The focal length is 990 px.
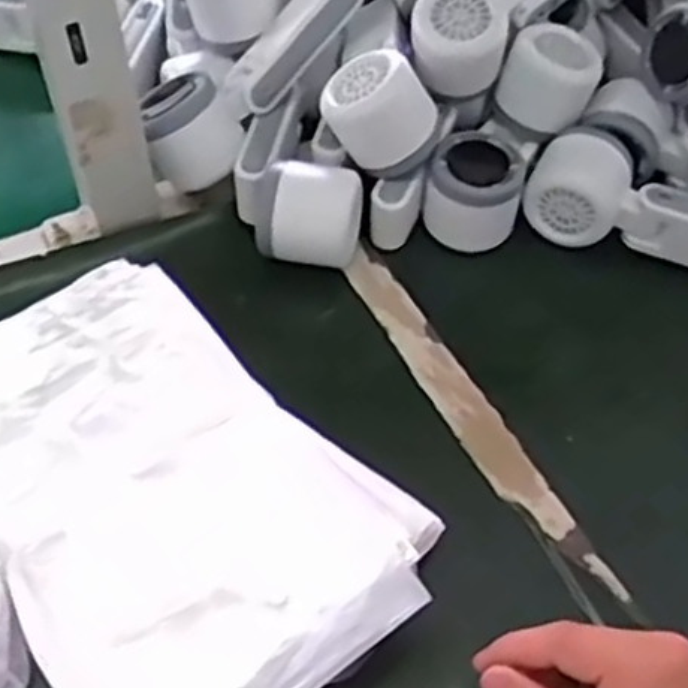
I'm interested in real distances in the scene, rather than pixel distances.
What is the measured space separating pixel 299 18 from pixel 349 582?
36.0 centimetres

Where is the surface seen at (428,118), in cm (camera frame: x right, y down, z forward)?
(5.1, -13.6, 59.8)

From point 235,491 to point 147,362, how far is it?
90mm

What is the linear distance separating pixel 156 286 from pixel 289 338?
0.09 meters

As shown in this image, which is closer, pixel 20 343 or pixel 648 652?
pixel 648 652

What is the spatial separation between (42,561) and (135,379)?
10.2 cm

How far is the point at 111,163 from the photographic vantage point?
1.890ft

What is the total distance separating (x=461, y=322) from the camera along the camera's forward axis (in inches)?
22.78

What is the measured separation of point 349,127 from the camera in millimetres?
589

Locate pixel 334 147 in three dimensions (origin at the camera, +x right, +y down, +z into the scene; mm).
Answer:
(-6, -119, 606)

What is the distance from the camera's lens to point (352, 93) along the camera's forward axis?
57.7 centimetres

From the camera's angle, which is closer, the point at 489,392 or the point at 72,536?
the point at 72,536

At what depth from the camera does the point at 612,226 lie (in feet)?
2.01

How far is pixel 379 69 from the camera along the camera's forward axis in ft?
1.89

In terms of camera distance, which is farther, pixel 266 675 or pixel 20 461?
pixel 20 461

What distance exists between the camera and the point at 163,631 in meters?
0.41

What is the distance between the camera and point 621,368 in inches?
21.92

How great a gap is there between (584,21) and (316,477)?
1.302 feet

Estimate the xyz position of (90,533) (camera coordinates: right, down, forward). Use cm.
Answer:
(-10.7, 8.0, 42.4)

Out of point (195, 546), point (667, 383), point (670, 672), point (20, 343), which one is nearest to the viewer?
point (670, 672)

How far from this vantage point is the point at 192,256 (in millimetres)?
604

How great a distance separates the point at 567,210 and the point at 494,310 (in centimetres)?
8.2

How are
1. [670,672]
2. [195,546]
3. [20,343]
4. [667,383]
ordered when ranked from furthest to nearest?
[667,383]
[20,343]
[195,546]
[670,672]
